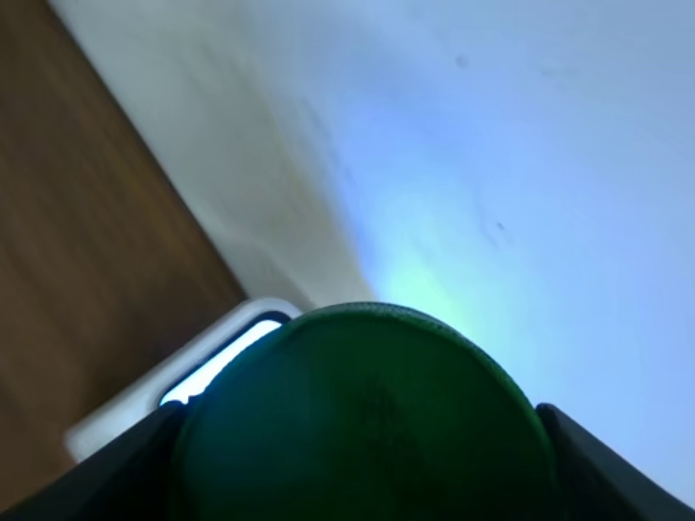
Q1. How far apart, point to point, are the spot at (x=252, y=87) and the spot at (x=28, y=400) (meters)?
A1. 0.206

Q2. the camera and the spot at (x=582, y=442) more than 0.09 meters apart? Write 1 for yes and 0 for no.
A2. 0

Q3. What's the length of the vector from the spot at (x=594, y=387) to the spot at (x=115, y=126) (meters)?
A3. 0.339

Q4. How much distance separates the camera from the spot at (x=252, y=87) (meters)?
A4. 0.261

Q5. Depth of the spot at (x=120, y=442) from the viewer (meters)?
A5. 0.074

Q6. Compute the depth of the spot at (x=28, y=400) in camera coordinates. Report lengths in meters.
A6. 0.247

